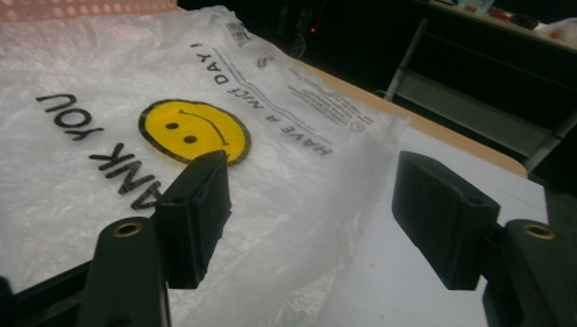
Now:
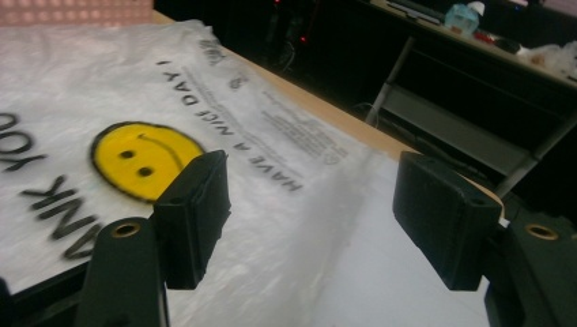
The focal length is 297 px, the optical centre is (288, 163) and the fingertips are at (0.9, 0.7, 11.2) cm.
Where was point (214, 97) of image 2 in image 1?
[243, 76]
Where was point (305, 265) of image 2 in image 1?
[342, 215]
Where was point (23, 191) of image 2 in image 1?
[90, 156]
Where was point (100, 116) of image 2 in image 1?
[143, 95]
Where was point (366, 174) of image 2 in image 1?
[392, 136]
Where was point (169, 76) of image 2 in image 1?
[201, 58]
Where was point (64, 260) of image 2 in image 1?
[133, 209]
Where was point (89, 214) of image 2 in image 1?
[147, 173]
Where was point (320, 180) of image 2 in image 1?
[348, 145]
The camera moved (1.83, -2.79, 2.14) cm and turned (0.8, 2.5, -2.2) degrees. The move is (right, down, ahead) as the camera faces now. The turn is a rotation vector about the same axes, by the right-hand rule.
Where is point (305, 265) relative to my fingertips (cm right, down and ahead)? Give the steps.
Same point in image 1: (342, 215)
Lens distortion: small
With the camera's turn undone = (342, 215) rotated by (-0.8, -2.5, 2.2) degrees = (327, 221)
Disparity in y = 221 - 265 = -44 px
Pixels from centre = 221 - 163 = 58 px
Depth = (focal length · move down - pixels from centre · move ahead) / disparity = (297 · (-2.79) - 58 · 2.14) / (-44) = (-828.63 - 124.12) / (-44) = -952.75 / (-44) = 21.7 cm
Right of the camera = (x - centre x) · depth / focal length = (305 - 288) · 21.7 / 297 = 1.2 cm
Down from the camera = (y - centre y) · depth / focal length = (265 - 163) · 21.7 / 297 = 7.5 cm
Offset = (right, down, depth) - fingertips = (1.2, 7.5, 21.7) - (0.9, 0.7, 11.2) = (0.3, 6.8, 10.5) cm
Is that point where the fingertips would close? no
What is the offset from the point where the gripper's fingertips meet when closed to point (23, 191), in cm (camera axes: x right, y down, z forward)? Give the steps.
Same point in image 1: (90, 156)
Lens distortion: small
With the camera's turn undone = (90, 156) rotated by (-0.8, -2.5, 2.2) degrees = (71, 152)
Disparity in x = 71 - 23 = 48 px
Pixels from centre = 71 - 288 = -217 px
Depth = (focal length · move right - pixels from centre · move ahead) / disparity = (297 · 1.83 - (-217) · 2.14) / 48 = (543.51 - (-464.38)) / 48 = 1007.89 / 48 = 21.0 cm
Right of the camera ≈ -18.9 cm
Down from the camera ≈ 2.0 cm
Offset = (right, down, depth) - fingertips = (-18.9, 2.0, 21.0) - (0.9, 0.7, 11.2) = (-19.8, 1.3, 9.8) cm
Is that point where the fingertips would close? no
